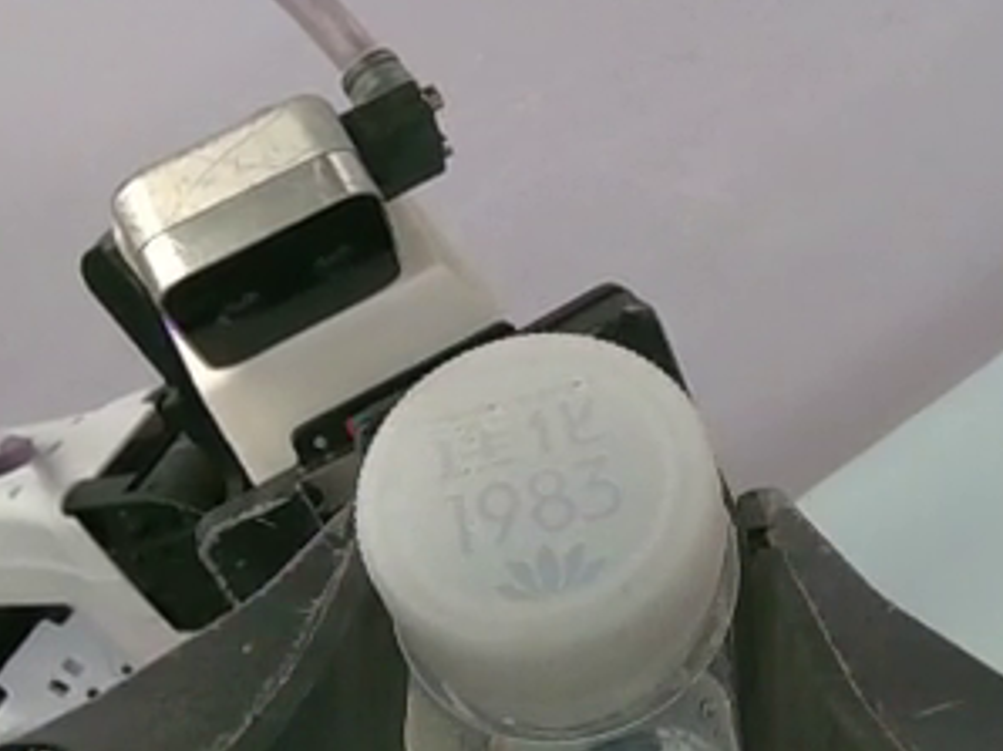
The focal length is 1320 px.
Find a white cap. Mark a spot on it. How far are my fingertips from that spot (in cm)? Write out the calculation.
Where the fingertips would meet: pixel (573, 517), depth: about 14.9 cm
White cap: pixel (543, 496), depth: about 12.0 cm
Ahead = object depth - fingertip depth = 12.0 - 14.9 = -2.9 cm
Right of the fingertips: about -0.2 cm
Down from the fingertips: about -0.5 cm
Straight-line distance = sqrt(ahead^2 + right^2 + down^2) = sqrt((-2.9)^2 + (-0.2)^2 + (-0.5)^2) = 2.9 cm
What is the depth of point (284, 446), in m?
0.250
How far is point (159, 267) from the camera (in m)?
0.238
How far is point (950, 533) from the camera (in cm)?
79.3
